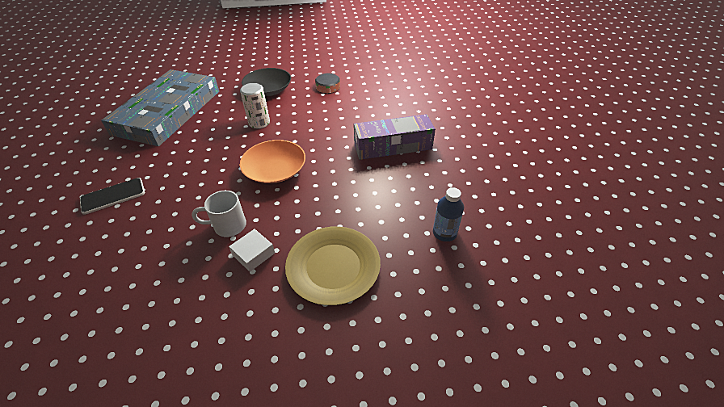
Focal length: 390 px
Comparing how far the box near (393, 136) and the bottle near (448, 216) are from the camera, the nearer is the bottle.
Comparing how far the surface at (276, 104) and the phone near (111, 195) are from the camera, the nearer is the phone near (111, 195).
Comparing how far the mug near (223, 220) and the surface at (88, 148) are from the camera, the nearer is the mug near (223, 220).
Comparing how far the surface at (260, 123) and the surface at (315, 237) are from the camera, the nearer is the surface at (315, 237).
Comparing how far the surface at (351, 235) and the surface at (221, 32) are from the camera, the nearer is the surface at (351, 235).
